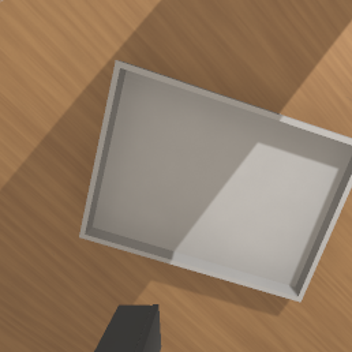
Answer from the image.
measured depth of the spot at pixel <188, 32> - 8.9 inches
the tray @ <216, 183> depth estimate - 9.5 inches
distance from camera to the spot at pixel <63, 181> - 10.2 inches
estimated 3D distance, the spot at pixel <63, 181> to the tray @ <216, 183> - 4.0 inches
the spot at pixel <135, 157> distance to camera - 9.6 inches
